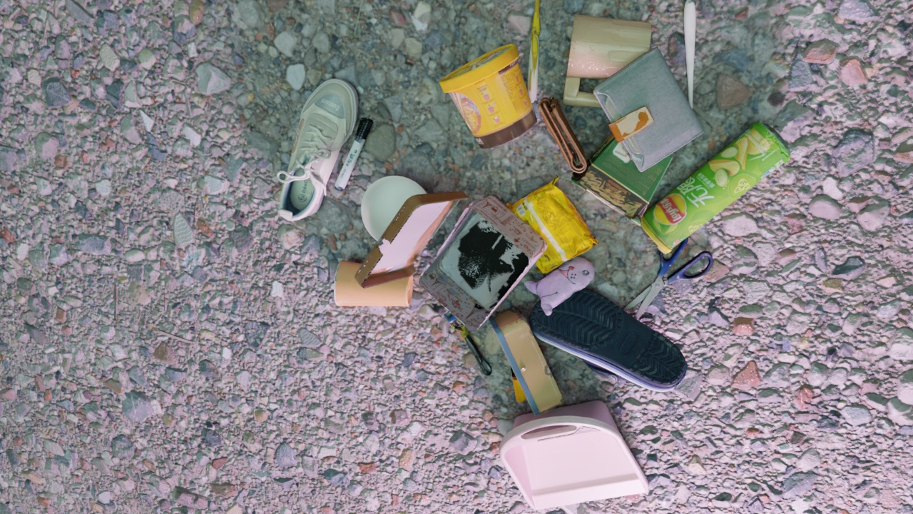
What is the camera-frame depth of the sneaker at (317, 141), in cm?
103.6
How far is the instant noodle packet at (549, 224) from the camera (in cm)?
102.4
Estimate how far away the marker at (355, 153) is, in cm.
106.2
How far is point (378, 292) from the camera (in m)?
1.067
